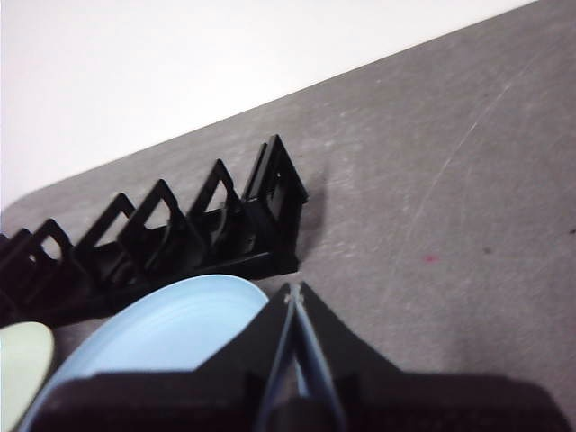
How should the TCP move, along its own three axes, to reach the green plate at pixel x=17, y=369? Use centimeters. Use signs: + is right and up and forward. [-26.6, -20.7, 19.4]
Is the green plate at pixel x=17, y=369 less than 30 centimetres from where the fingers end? No
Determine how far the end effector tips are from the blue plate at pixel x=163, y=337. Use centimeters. 25.0
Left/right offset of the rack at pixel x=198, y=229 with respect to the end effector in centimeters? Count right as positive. -8.1
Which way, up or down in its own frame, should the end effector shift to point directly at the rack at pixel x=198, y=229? down
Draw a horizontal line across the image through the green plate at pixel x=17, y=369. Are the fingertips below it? No
